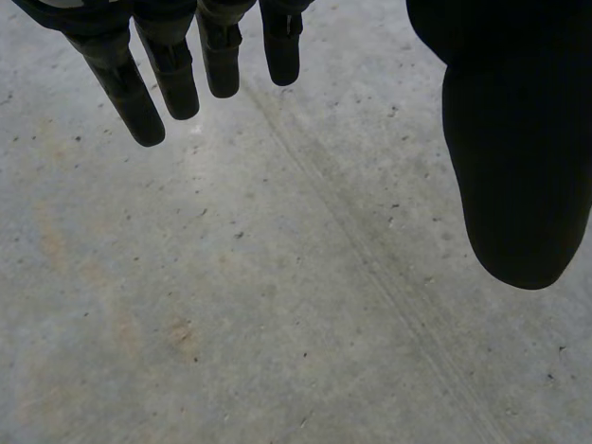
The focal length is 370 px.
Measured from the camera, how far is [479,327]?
0.45m

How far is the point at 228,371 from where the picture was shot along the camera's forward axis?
411mm

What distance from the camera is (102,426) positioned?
0.38m

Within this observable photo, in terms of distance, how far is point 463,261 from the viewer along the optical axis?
0.49 metres

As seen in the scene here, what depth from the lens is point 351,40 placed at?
0.68 metres

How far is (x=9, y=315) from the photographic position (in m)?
0.42

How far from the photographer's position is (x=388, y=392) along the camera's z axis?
411 millimetres

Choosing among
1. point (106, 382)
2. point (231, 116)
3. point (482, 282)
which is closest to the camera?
point (106, 382)

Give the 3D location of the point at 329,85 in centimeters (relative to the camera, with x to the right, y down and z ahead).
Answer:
(5.5, -22.8, 62.3)

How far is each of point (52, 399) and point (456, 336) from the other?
0.46m

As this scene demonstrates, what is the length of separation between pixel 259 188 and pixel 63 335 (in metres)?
0.29

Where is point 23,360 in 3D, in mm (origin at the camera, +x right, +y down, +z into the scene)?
(-301, 153, 403)

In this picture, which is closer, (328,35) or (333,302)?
(333,302)

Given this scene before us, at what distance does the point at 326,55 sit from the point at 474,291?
45.9 centimetres

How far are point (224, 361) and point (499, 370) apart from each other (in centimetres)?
32.0

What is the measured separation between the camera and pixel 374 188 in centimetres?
53.4

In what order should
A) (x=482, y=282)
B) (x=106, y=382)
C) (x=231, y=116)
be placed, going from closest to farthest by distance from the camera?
(x=106, y=382), (x=482, y=282), (x=231, y=116)

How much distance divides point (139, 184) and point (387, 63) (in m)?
0.46

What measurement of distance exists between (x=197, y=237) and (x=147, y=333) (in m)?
0.13

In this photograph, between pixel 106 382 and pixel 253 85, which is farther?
pixel 253 85

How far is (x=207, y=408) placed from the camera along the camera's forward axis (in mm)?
393

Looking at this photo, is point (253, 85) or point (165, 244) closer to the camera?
point (165, 244)

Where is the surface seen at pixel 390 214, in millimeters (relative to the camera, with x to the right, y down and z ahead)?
(131, -11, 517)
